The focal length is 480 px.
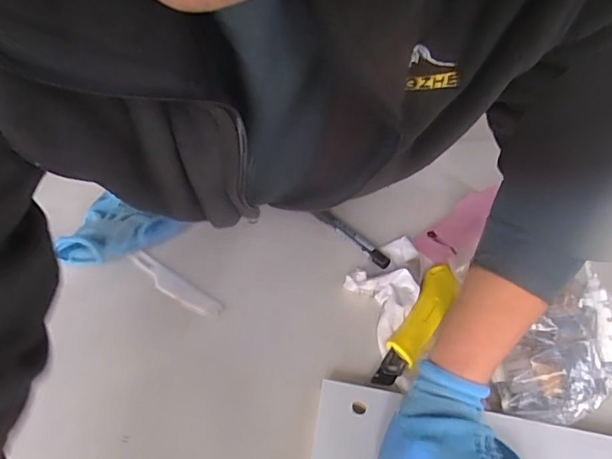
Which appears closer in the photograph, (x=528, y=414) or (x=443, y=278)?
(x=528, y=414)

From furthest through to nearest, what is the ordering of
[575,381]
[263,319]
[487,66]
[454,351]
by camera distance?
[263,319], [575,381], [454,351], [487,66]

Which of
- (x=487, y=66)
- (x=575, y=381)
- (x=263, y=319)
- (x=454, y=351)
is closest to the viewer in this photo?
(x=487, y=66)

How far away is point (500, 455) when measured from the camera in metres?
0.342

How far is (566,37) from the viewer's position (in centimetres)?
21.5

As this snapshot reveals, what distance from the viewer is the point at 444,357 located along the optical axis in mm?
365

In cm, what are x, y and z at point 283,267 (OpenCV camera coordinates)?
(-2.5, 4.1, 52.4)

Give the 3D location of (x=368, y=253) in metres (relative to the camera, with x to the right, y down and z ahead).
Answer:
(0.068, 0.027, 0.530)

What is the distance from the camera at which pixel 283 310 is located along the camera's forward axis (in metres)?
0.486

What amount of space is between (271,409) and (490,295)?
0.656 feet

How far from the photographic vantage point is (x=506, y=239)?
365mm

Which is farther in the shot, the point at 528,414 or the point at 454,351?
the point at 528,414

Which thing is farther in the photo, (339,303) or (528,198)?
(339,303)

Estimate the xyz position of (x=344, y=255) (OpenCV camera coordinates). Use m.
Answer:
(0.043, 0.028, 0.535)

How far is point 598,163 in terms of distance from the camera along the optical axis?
332mm

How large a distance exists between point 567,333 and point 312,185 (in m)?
0.263

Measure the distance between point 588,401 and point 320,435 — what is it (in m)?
0.222

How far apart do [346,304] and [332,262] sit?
0.055m

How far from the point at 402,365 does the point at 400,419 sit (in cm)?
8.6

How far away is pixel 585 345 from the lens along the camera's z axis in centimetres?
40.3

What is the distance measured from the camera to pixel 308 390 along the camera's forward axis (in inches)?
16.61

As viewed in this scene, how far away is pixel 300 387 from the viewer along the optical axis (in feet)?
1.390

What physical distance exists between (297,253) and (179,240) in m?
0.135
